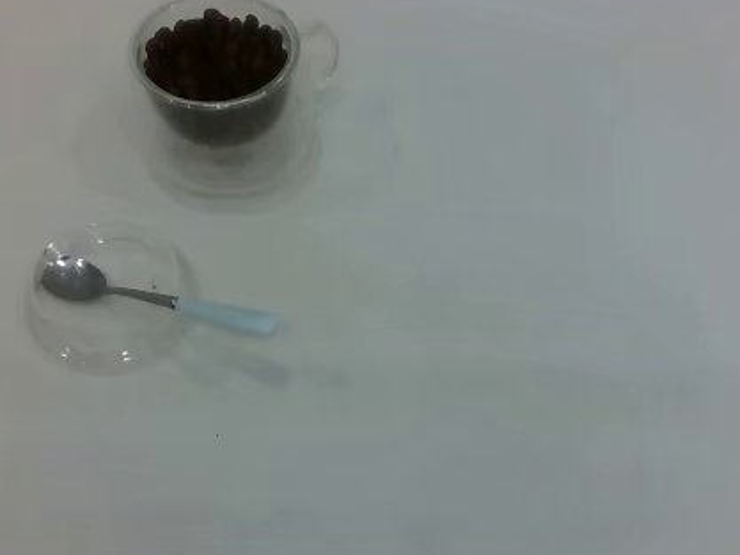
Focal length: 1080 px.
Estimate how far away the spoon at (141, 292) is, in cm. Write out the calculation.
Actual size ≈ 12.8 cm
Edges: (41, 273), (280, 320)
Size in pixels = √((280 - 41)² + (320 - 273)²) = 244 px
Depth = focal length · actual size / size in pixels = 1080 · 12.8 / 244 = 56.7 cm
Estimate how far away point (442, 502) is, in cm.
51.0
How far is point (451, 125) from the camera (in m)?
0.638
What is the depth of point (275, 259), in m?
0.584
